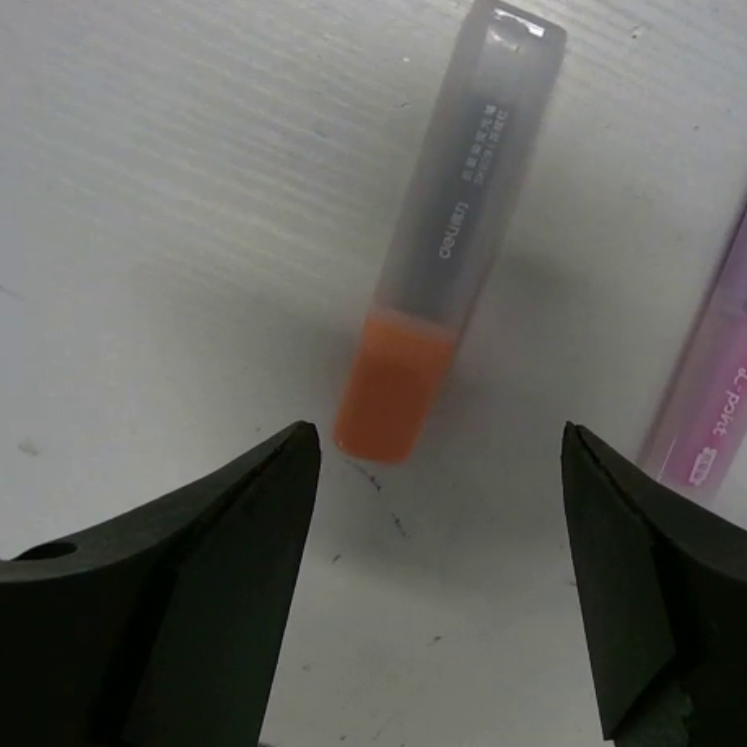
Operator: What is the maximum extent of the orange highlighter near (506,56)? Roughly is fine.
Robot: 12 cm
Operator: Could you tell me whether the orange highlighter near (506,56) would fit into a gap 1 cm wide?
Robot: No
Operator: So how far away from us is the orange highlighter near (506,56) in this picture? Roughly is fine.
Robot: 14 cm
